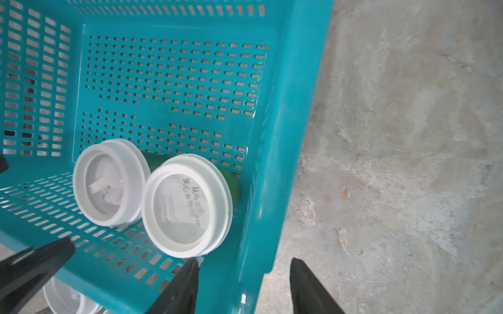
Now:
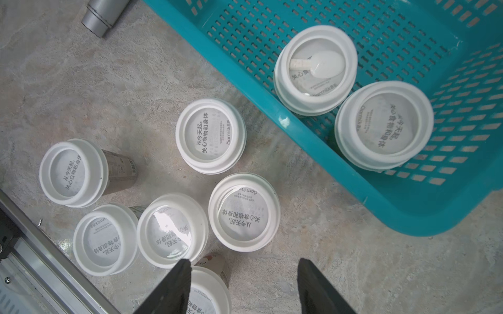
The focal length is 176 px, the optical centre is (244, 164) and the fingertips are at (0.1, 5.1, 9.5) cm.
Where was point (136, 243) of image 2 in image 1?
out of view
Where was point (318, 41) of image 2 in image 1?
[101, 157]
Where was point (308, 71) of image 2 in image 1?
[109, 186]
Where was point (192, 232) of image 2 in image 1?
out of view
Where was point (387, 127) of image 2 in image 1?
[189, 207]
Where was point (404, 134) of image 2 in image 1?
[204, 207]
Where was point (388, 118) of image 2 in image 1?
[185, 198]
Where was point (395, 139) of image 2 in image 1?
[204, 213]
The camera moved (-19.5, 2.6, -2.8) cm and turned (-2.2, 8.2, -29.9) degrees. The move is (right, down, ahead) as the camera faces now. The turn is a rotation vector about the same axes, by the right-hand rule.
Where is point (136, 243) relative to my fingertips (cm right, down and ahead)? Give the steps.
In image 1: out of view, so can't triangulate
Depth ~ 19.1 cm
Right of the camera ~ -11.7 cm
Down from the camera ~ 7.9 cm
Offset = (right, down, depth) - fingertips = (-11.7, 7.9, 19.1) - (0.1, 5.1, 9.5) = (-11.8, 2.8, 9.6) cm
Between the fingers? no
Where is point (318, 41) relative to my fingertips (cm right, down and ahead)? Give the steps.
In image 1: (101, 157)
Lens distortion: small
Without the rotation = (101, 157) rotated by (2.2, -8.2, 29.9) degrees = (82, 61)
Disparity in x = 82 - 318 = -236 px
Pixels from centre = 82 - 244 = -162 px
Depth = (focal length * move right - pixels from centre * move ahead) / disparity = (176 * (-19.5) - (-162) * (-2.8)) / (-236) = (-3432 - 453.6) / (-236) = -3885.6 / (-236) = 16.5 cm
Right of the camera ~ 6.9 cm
Down from the camera ~ -10.8 cm
Offset = (right, down, depth) - fingertips = (6.9, -10.8, 16.5) - (0.1, 5.1, 9.5) = (6.8, -15.9, 7.0) cm
Between the fingers? no
